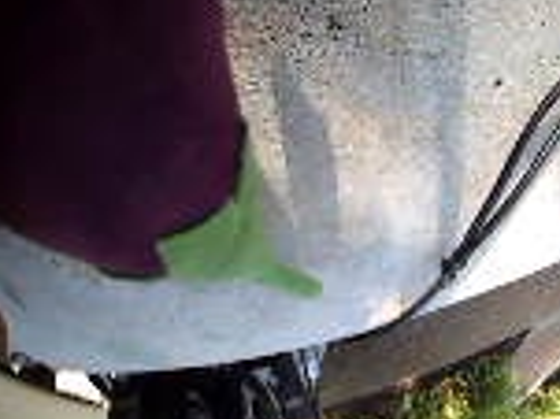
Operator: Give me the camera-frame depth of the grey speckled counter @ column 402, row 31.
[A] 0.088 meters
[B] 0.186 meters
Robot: A
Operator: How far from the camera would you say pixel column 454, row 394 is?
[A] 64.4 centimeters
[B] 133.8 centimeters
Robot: B
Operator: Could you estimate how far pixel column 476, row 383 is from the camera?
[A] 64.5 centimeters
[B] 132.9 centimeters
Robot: B
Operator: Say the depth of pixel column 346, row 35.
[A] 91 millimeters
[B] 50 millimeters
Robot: A
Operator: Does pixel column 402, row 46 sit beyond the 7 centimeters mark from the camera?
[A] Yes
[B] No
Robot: A
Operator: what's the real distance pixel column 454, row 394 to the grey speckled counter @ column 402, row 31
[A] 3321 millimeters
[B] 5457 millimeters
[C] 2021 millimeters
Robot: C
